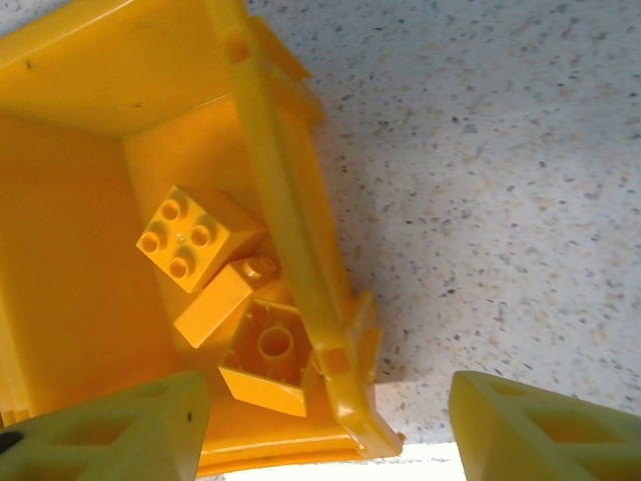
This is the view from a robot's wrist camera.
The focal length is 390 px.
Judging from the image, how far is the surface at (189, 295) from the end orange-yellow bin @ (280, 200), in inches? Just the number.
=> 4.6
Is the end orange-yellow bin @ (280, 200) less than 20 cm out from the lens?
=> yes
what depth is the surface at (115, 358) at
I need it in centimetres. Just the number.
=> 17.0
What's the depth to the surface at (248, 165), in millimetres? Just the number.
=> 188
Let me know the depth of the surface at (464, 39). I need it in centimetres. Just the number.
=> 16.1
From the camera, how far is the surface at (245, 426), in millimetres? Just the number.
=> 162
